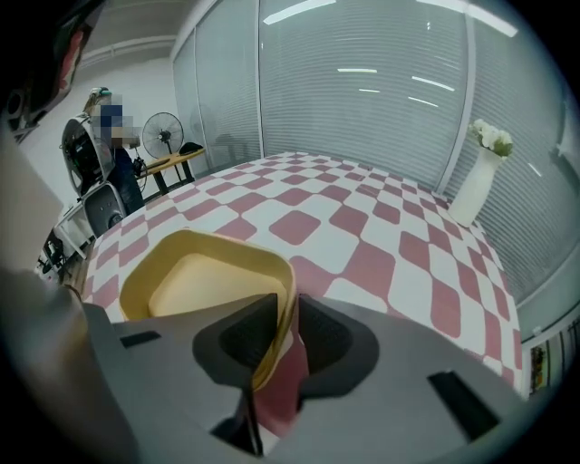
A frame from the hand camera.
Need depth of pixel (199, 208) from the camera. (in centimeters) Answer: About 28.5 cm from the camera.
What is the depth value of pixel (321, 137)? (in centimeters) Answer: About 65.1 cm from the camera.
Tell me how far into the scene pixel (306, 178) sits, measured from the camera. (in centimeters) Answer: The depth is 42.4 cm.
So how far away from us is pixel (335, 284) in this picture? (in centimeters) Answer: 15.9 cm from the camera.
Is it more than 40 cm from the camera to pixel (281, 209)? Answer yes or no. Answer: no
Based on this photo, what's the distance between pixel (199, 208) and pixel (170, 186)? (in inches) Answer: Just about 118.6 in.
